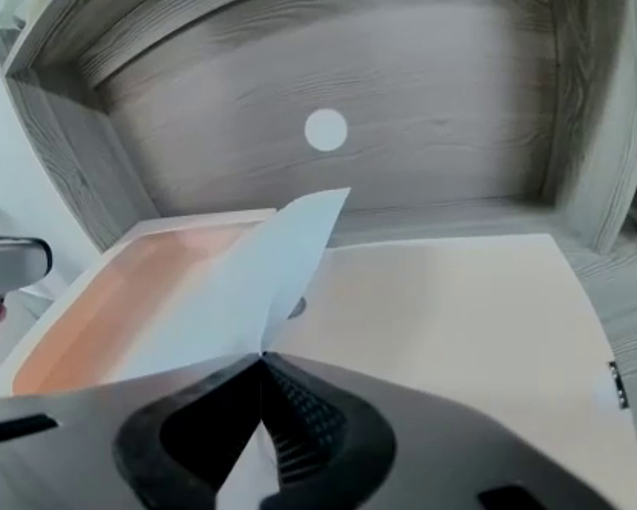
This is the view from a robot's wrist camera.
Of the two, the surface at (357, 150) and the surface at (310, 336), which one is farther back?
The surface at (357, 150)
Could you work out the distance between the surface at (310, 336) and the surface at (352, 95)?
244 mm
Can you tell if the surface at (397, 126) is more than 100 mm away from the camera? Yes or no?
Yes
Now find how far the surface at (209, 57) is from the surface at (357, 150).
206 mm
Which one is deeper in the image, the surface at (310, 187) or the surface at (352, 95)?
The surface at (310, 187)
From this vantage point, how far off is the surface at (209, 57)?
190 mm
What distance is there between the surface at (310, 187) and the surface at (66, 127)?
342 mm
distance camera the surface at (66, 127)
161 mm
